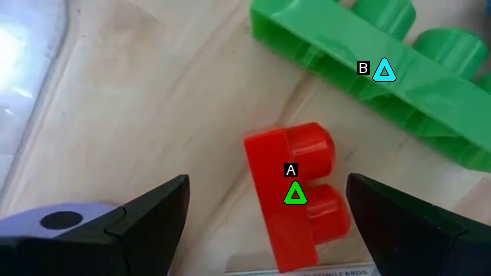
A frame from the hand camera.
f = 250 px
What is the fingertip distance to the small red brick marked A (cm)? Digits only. 1.1
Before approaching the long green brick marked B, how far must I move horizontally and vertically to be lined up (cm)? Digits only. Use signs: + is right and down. +4.2, -4.9
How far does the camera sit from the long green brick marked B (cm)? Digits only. 9.4
